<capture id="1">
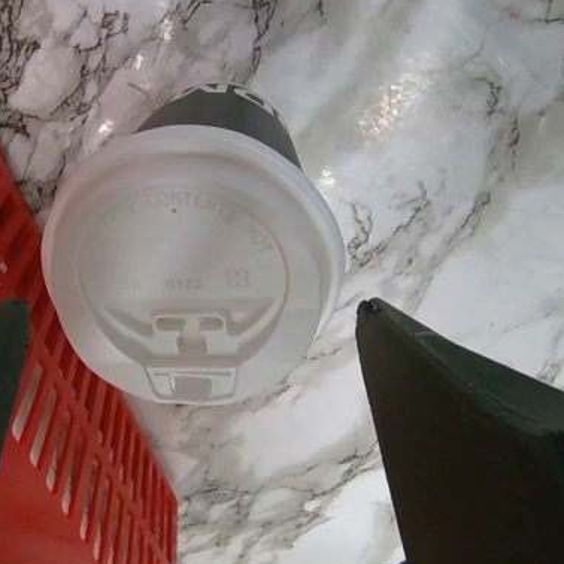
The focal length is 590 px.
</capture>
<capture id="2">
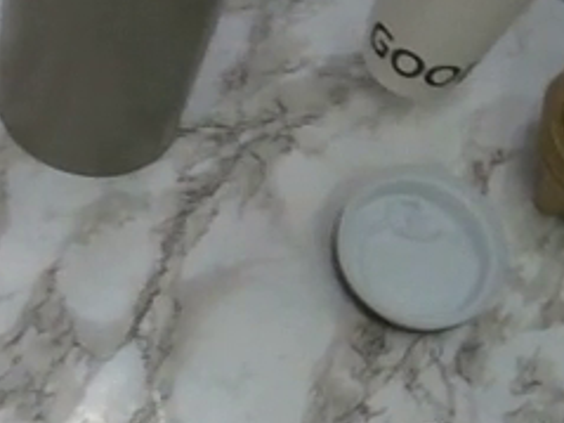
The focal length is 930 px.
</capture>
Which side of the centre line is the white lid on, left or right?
right

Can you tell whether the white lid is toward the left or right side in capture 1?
left

